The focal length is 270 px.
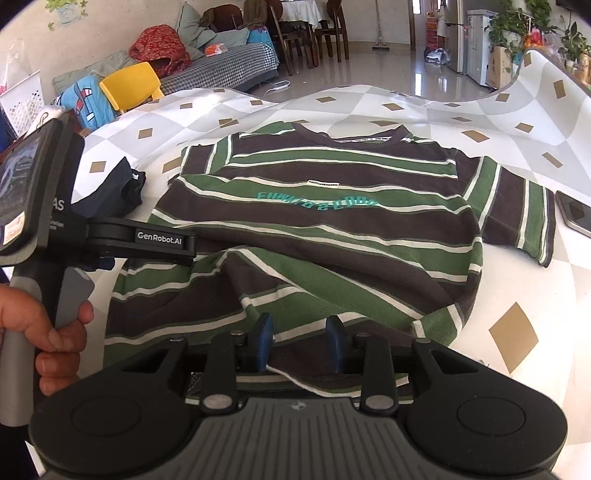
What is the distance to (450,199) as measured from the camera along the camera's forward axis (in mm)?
261

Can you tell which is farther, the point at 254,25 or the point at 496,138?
the point at 254,25

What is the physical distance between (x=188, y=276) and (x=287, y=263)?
0.098m

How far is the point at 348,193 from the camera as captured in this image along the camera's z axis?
0.969 feet

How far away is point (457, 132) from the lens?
38.7 centimetres

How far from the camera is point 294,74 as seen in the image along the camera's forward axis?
2.103 metres

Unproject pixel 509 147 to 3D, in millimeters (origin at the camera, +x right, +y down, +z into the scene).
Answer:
(363, -187, 342)

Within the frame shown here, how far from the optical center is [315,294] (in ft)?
0.675

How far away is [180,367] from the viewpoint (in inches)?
2.90

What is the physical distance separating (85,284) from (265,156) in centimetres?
30.0

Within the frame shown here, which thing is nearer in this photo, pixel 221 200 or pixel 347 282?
pixel 347 282

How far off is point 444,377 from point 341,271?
160 mm

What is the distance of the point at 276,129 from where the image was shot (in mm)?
419

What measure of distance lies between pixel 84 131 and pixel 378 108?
93.5cm

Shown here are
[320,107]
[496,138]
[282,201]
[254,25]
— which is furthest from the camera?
[254,25]

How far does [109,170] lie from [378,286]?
0.706 m

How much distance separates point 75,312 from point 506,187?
46.6cm

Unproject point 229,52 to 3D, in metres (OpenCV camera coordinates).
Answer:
(-0.456, -1.378, 1.439)

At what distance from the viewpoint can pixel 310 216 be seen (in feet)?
0.906

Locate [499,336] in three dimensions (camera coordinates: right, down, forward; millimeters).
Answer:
(158, 62, 166)

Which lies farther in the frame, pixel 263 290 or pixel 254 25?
pixel 254 25

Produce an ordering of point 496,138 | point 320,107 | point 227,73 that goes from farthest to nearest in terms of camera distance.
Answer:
point 227,73
point 320,107
point 496,138

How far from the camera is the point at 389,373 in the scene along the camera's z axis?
6.8 cm
